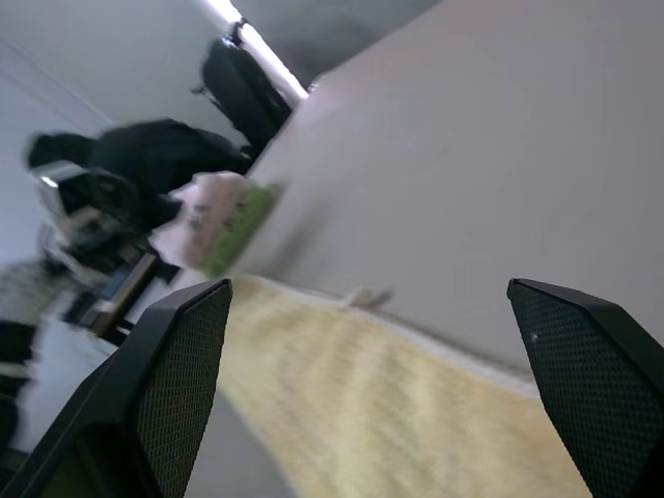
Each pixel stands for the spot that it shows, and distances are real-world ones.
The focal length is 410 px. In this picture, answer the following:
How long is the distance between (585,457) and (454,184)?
0.263 m

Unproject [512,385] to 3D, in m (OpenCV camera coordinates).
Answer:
(0.085, 0.063, 0.190)

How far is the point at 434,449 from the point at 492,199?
0.538 ft

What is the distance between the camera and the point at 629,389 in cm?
6.2

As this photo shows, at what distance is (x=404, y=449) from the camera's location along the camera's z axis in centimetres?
20.3

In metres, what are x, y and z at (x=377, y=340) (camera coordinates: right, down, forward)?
(0.031, 0.059, 0.264)

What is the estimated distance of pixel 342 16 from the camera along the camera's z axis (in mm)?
965

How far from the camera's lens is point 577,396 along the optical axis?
0.075 m

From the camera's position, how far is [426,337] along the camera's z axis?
0.241 meters

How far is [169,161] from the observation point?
3.150 ft

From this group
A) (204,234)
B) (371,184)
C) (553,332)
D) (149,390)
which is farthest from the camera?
(204,234)

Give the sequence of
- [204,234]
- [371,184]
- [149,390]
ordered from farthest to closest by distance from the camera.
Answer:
[204,234] > [371,184] > [149,390]

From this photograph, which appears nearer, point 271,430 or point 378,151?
point 271,430

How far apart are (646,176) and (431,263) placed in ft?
0.412

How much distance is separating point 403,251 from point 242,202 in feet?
1.040

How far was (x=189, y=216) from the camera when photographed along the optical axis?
0.536 metres

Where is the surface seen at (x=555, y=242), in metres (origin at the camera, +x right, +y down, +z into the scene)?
(0.123, -0.004, 0.222)

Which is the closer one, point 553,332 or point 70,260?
point 553,332

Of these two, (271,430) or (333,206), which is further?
(333,206)

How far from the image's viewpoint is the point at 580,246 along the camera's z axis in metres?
0.211

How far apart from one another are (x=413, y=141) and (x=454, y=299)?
0.682ft

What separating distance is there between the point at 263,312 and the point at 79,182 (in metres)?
0.221

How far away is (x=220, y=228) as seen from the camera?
55.0 centimetres
